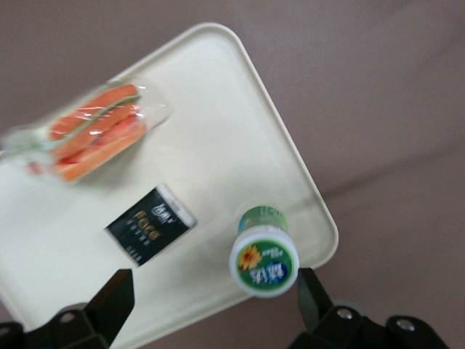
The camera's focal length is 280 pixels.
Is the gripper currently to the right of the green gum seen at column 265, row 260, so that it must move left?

no

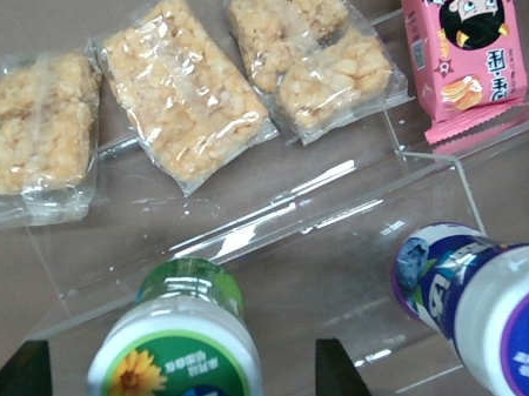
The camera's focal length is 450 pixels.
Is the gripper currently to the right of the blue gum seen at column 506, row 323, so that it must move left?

no

